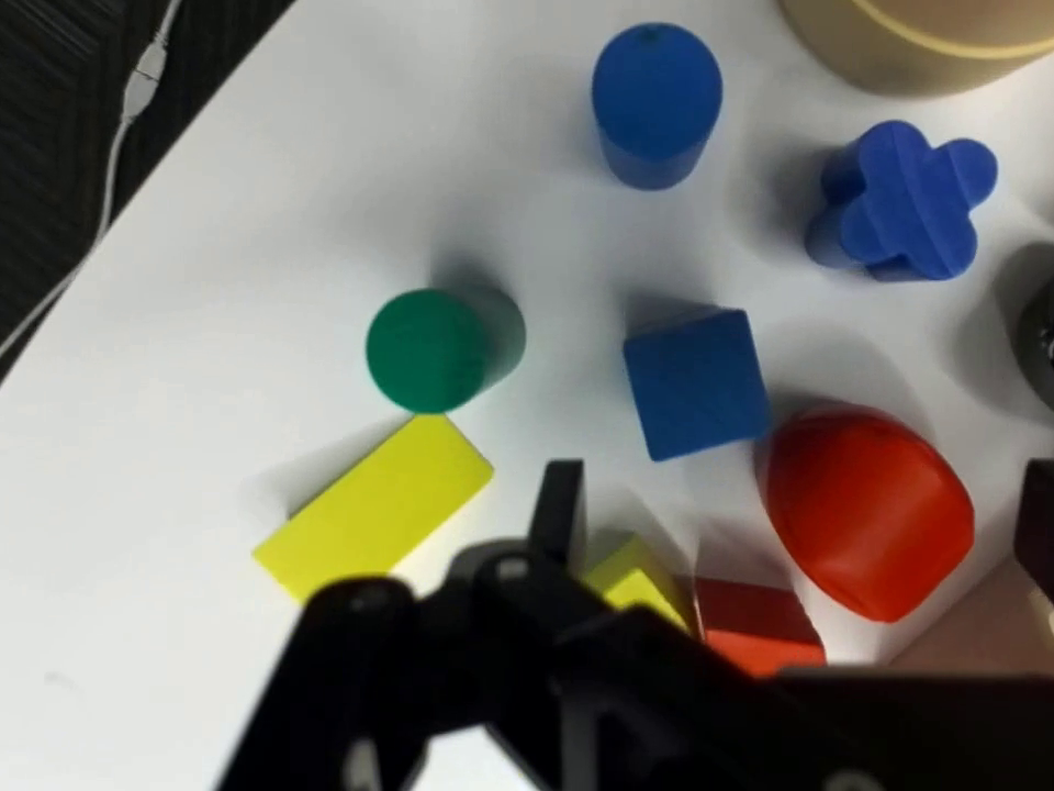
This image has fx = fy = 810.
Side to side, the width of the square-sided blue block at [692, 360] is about 3 cm.
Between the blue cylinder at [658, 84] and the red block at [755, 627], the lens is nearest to the blue cylinder.
